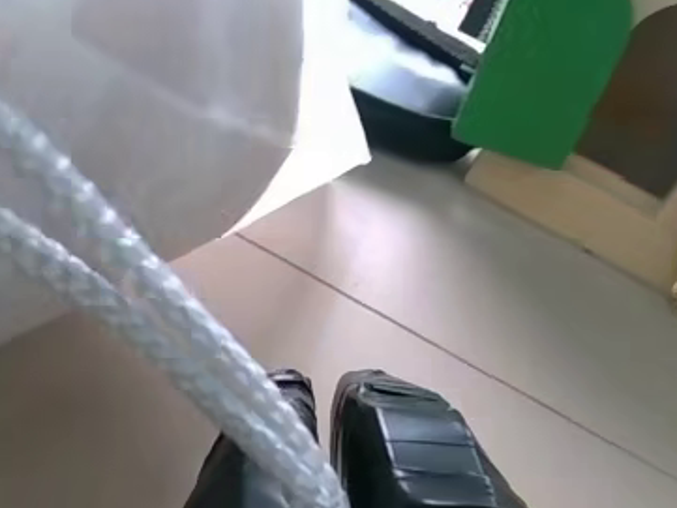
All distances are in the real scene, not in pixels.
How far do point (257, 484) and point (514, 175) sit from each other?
275 millimetres

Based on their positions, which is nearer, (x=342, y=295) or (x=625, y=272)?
(x=342, y=295)

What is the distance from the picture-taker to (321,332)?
0.205m

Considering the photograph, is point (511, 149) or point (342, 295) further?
point (511, 149)

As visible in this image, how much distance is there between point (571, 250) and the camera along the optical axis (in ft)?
1.064

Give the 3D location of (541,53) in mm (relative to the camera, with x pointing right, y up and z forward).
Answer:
(70, 70, 280)

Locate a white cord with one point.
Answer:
(90, 274)

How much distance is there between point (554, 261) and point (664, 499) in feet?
0.390

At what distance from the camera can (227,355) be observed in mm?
60

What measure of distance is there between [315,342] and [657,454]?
10.8 cm

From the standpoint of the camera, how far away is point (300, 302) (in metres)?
0.212

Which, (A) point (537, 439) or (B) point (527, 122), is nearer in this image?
(A) point (537, 439)

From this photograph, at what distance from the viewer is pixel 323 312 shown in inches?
8.39

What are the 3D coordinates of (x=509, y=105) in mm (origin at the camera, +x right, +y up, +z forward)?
(62, 54, 291)

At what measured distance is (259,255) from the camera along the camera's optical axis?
0.223 meters

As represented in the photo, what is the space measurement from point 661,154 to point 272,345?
0.186m

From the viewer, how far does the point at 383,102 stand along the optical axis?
0.976 feet

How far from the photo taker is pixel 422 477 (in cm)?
6.3
